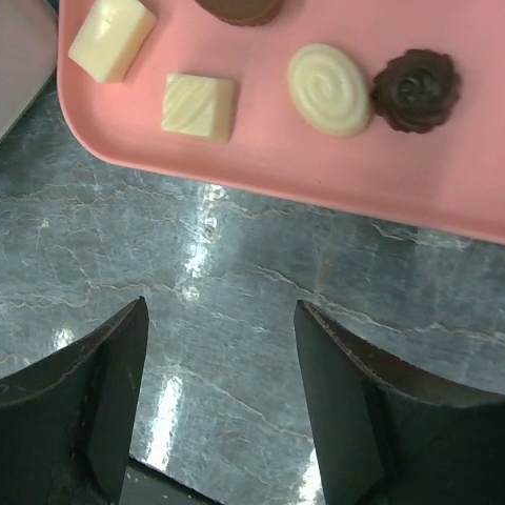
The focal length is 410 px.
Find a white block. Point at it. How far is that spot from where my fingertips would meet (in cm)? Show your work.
Where the fingertips would meet: at (221, 310), depth ≈ 14.9 cm
White block: at (115, 31), depth ≈ 17.2 cm
Ahead = object depth - fingertip depth = 17.2 - 14.9 = 2.3 cm
Right of the fingertips ≈ -4.5 cm
Down from the fingertips ≈ -11.5 cm
Total distance = sqrt(ahead^2 + right^2 + down^2) = sqrt(2.3^2 + (-4.5)^2 + (-11.5)^2) = 12.6 cm
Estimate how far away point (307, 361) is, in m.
0.13
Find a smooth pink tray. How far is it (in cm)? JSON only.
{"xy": [470, 178], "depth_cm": 15.2}
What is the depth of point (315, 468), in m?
0.21
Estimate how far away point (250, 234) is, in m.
0.19
